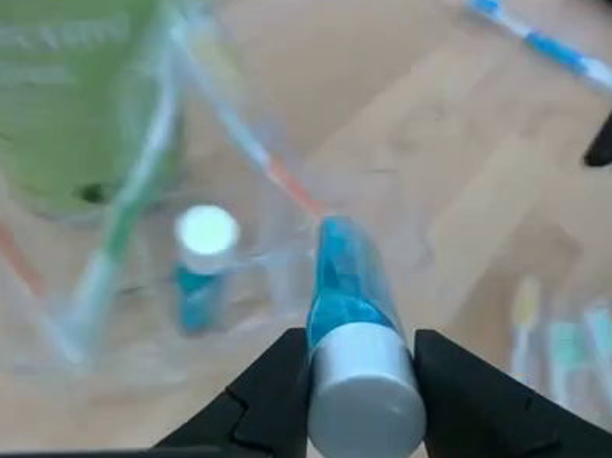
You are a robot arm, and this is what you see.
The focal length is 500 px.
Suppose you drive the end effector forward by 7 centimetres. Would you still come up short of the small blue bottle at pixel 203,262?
yep
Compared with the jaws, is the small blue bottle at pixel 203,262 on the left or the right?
The small blue bottle at pixel 203,262? left.
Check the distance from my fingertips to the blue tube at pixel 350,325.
The blue tube at pixel 350,325 is 0.012 metres away.
